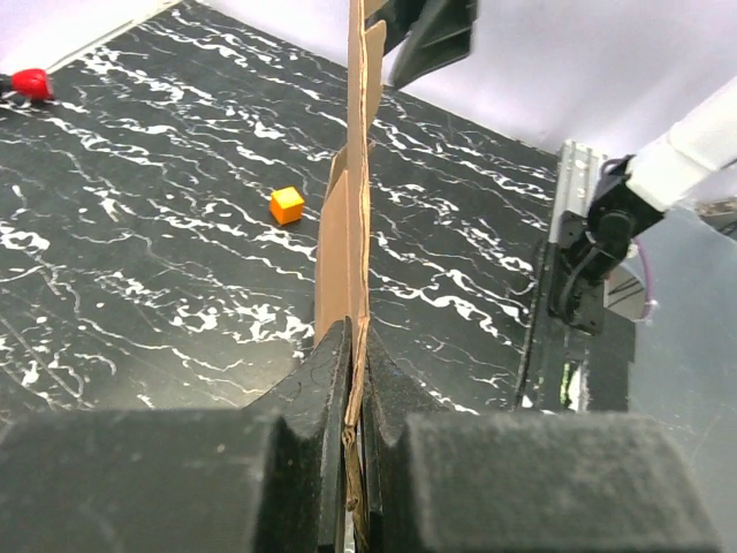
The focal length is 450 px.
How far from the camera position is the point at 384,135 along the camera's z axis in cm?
67.8

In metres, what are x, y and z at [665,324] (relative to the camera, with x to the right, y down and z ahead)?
(0.397, 0.058, 0.580)

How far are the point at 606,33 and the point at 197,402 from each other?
2.371ft

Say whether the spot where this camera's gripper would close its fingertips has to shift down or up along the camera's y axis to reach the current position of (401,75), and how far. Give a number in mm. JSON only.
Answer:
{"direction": "up", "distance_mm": 189}

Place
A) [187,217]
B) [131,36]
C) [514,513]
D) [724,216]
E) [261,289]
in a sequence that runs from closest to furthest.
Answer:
[514,513], [261,289], [187,217], [131,36], [724,216]

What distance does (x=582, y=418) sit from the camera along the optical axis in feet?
0.11

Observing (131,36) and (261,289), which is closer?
(261,289)

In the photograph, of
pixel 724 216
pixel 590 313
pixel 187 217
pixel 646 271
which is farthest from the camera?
pixel 724 216

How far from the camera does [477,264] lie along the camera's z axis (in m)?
0.57

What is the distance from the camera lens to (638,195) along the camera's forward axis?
47.2 centimetres

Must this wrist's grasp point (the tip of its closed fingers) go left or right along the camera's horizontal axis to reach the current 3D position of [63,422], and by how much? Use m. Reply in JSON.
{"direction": "left", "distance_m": 0.020}

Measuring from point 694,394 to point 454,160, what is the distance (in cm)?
43.3

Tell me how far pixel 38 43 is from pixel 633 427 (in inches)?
31.30

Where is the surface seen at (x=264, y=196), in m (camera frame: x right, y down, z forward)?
(-0.118, -0.102, 0.554)

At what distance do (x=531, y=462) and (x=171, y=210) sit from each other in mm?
540

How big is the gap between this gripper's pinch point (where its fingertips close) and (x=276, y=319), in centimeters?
32.3

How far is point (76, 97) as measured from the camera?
584 millimetres

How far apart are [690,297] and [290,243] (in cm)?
55.4

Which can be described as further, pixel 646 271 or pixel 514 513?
pixel 646 271

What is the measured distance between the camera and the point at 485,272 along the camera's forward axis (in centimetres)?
56.2

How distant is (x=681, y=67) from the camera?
0.64 m

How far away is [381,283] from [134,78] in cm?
46.2

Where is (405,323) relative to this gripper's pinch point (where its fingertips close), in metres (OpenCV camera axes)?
(0.052, 0.029, 0.344)

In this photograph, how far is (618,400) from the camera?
49.5cm

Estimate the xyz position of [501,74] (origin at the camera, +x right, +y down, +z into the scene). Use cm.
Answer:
(23.2, -33.7, 73.6)

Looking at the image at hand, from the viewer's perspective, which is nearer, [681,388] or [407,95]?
[681,388]

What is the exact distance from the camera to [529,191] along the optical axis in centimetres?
67.7
